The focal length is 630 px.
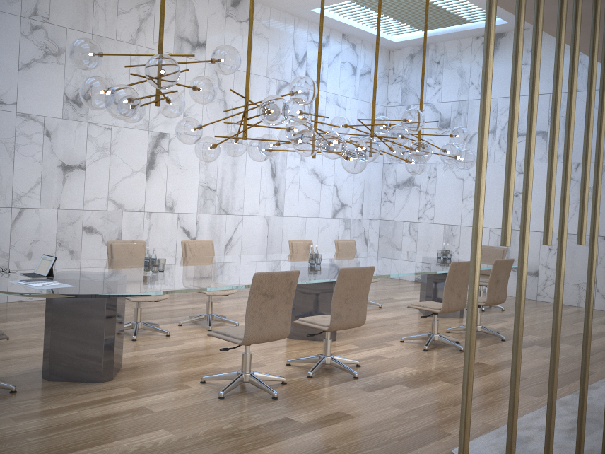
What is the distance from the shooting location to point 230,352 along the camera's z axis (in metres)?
6.29

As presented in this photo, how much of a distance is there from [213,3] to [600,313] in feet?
26.7

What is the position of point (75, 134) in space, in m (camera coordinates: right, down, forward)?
(-3.18, -1.30, 8.73)

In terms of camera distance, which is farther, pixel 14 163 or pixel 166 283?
pixel 14 163

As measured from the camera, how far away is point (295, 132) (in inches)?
234

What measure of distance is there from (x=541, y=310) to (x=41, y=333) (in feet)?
25.0

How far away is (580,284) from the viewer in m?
11.0

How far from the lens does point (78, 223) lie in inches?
348

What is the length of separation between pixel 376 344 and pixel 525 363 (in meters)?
1.57

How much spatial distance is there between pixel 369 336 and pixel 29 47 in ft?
18.9

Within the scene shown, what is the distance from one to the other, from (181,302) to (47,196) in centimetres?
237

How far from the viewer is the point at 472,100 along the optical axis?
40.7 feet

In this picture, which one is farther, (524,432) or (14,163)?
(14,163)

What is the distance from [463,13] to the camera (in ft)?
36.9

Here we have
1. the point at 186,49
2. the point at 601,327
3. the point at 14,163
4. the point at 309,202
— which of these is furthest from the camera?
the point at 309,202

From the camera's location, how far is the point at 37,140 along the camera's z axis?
27.4ft

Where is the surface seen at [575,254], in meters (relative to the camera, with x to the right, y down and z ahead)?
(4.76, 0.48, 11.01)

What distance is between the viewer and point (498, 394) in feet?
17.8

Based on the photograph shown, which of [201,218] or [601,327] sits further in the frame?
[201,218]

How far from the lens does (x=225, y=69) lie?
19.1 ft

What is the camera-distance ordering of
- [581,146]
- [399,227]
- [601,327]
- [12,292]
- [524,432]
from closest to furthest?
[12,292]
[524,432]
[601,327]
[581,146]
[399,227]

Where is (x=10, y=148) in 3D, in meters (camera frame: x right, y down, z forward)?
(-3.81, -1.02, 8.11)

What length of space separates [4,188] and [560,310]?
25.8 ft
